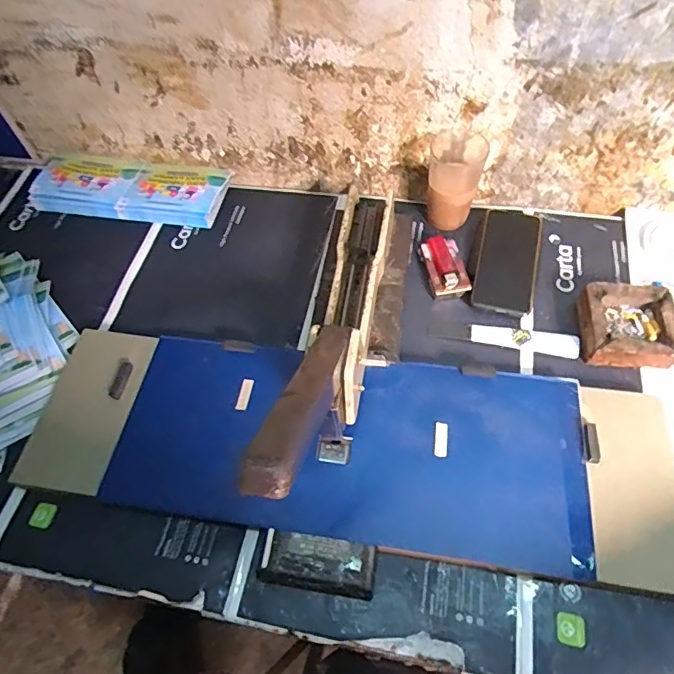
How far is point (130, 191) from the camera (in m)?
0.78
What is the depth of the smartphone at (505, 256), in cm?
67.2
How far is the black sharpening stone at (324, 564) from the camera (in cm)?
48.6
